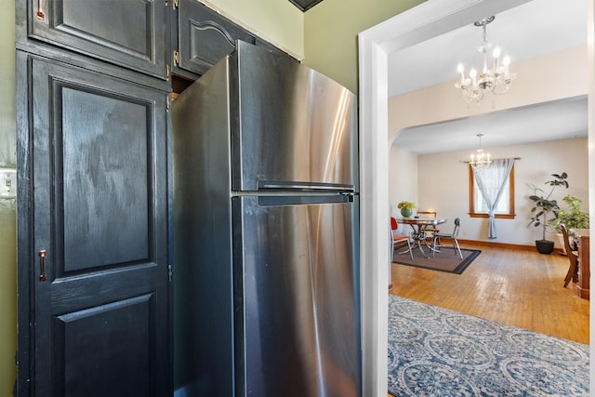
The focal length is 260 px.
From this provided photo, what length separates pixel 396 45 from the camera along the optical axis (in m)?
1.37

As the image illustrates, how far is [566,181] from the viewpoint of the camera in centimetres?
570

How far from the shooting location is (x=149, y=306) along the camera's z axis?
3.63 feet

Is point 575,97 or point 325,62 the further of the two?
point 575,97

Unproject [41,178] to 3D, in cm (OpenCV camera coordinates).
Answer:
(-86, -7, 86)

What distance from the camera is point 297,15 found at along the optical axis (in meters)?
1.79

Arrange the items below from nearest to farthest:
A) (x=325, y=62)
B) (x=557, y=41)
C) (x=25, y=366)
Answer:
(x=25, y=366) < (x=325, y=62) < (x=557, y=41)

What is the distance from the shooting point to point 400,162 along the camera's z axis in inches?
272

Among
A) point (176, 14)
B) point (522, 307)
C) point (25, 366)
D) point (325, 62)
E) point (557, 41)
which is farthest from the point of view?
point (522, 307)

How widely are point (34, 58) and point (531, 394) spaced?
3.10m

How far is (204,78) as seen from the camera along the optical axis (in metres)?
1.00

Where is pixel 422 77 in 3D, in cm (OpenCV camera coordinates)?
(153, -148, 312)

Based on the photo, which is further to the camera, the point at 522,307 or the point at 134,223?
the point at 522,307

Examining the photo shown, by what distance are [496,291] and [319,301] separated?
374cm

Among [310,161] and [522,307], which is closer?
[310,161]

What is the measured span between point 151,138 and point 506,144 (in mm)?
8040

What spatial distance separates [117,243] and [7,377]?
0.53 meters

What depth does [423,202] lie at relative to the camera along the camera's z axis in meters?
7.89

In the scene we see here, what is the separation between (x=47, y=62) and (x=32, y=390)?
1105mm

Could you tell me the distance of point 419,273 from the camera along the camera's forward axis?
4355mm

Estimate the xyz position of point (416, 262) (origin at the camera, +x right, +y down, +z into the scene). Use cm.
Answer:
(236, 127, 506)

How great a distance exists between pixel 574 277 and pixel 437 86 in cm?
337

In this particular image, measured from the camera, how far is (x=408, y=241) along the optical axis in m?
5.22
